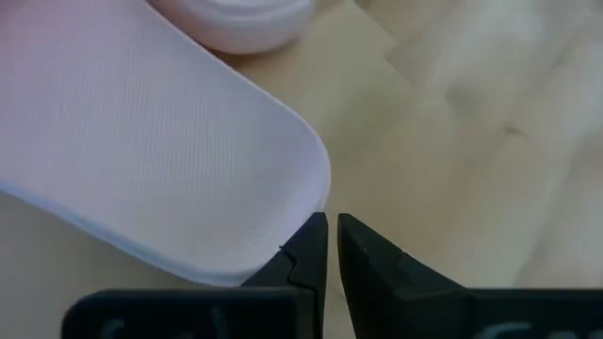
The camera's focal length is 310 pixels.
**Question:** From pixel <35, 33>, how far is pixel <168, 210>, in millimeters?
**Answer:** ~86 millimeters

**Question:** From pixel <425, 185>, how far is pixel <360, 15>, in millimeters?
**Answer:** ~117 millimeters

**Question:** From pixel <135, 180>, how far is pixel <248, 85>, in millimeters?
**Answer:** ~58 millimeters

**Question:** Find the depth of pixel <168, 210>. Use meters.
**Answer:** ~0.106 meters

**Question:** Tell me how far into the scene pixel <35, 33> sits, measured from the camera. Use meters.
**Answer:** ~0.114 meters

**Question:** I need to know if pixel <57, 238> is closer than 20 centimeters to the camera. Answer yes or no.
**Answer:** Yes

